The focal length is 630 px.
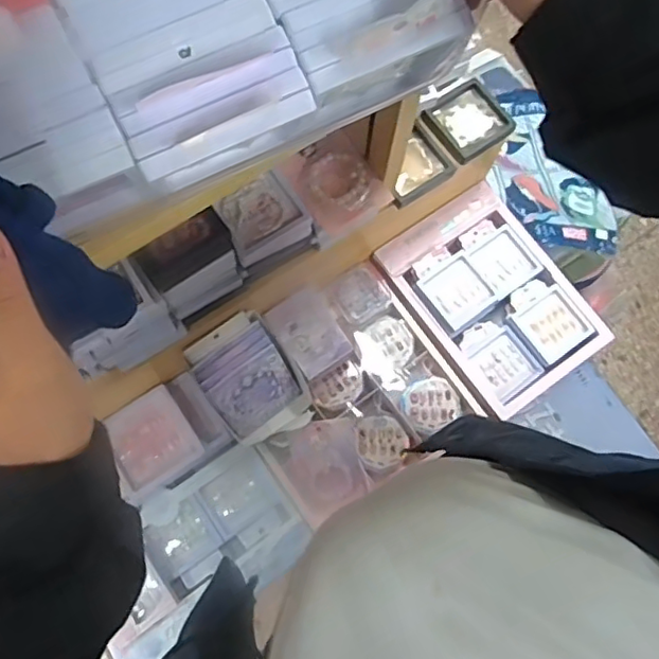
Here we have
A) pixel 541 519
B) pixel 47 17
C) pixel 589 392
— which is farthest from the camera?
pixel 589 392

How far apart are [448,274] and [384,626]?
656mm

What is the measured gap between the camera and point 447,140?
0.81 m

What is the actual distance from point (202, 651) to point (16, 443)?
0.35m

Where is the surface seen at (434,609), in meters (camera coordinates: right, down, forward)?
(0.053, 0.140, 0.316)

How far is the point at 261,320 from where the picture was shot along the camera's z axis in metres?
0.83

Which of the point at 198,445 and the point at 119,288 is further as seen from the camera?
the point at 198,445

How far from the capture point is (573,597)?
0.28 metres

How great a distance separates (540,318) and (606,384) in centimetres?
75.8

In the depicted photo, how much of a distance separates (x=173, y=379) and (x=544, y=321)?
0.54 metres

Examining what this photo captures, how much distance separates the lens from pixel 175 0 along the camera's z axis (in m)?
0.30

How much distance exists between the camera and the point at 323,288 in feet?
2.98

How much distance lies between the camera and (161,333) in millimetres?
720

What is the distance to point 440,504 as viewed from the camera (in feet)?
1.33

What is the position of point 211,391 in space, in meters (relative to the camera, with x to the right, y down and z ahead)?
(-0.151, 0.079, 0.804)

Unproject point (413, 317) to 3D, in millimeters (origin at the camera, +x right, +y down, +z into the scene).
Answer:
(123, -18, 921)

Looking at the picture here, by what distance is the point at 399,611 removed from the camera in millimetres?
328

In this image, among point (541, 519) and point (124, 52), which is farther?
point (541, 519)

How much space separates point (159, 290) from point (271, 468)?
1.047ft

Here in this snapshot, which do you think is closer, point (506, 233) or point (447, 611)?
point (447, 611)

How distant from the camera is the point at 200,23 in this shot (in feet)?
0.98

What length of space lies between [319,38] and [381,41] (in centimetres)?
3.0

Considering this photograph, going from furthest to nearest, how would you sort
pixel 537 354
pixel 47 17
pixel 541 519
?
pixel 537 354, pixel 541 519, pixel 47 17
